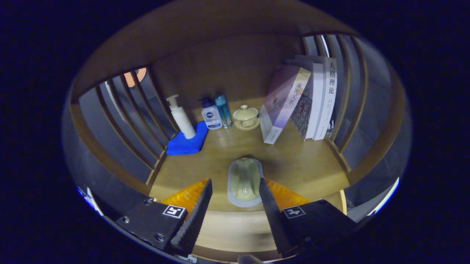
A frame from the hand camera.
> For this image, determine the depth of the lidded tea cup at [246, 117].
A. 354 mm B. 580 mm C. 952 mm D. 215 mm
A
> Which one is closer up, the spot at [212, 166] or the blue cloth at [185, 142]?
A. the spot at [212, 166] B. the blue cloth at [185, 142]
A
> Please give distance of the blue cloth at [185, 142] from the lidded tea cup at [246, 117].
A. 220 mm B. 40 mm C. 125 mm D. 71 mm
A
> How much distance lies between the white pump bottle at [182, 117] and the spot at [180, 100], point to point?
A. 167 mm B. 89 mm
B
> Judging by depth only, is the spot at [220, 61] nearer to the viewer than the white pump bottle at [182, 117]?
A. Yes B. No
A
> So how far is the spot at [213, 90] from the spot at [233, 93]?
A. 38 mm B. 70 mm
B
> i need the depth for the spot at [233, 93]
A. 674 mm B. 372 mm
B
